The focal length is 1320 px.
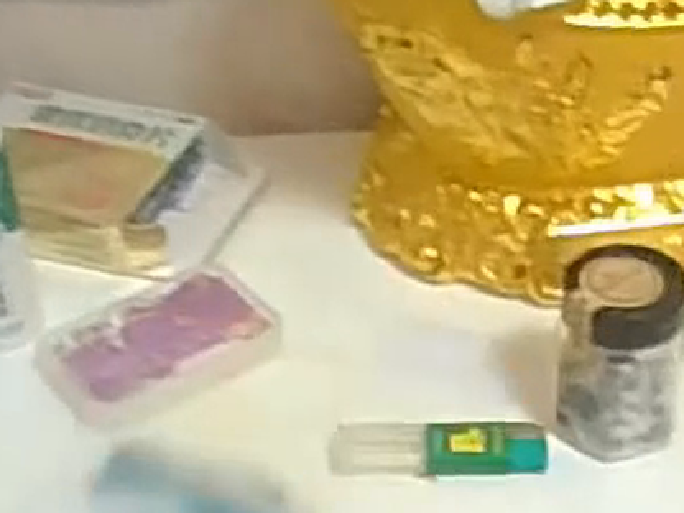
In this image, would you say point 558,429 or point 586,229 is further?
point 586,229

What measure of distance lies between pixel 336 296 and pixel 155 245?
3.61 inches

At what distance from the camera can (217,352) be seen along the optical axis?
556 millimetres

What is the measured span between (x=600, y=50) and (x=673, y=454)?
0.528ft

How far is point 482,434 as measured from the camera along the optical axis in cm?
51.1

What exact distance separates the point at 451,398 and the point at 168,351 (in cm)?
12.0

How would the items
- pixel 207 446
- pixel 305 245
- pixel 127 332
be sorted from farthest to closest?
pixel 305 245, pixel 127 332, pixel 207 446

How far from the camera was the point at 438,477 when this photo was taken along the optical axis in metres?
0.51

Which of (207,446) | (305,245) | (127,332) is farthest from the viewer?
(305,245)

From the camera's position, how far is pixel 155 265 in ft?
2.04

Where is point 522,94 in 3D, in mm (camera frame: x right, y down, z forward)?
(73, -65, 533)

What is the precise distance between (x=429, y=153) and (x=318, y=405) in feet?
0.43

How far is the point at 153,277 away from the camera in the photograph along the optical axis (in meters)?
0.61

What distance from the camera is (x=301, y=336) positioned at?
1.866ft

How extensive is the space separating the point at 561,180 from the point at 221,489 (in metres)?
0.21

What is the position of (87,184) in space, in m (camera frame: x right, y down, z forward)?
(-0.117, -0.033, 0.618)

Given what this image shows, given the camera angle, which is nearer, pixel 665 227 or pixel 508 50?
pixel 508 50

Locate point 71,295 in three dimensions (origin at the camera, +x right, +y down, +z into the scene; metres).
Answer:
(-0.123, 0.018, 0.607)

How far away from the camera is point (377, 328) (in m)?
0.57

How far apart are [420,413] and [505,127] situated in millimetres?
123

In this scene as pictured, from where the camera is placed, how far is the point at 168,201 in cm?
65.9

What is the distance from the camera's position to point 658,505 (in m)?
0.49

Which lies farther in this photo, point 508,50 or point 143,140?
point 143,140
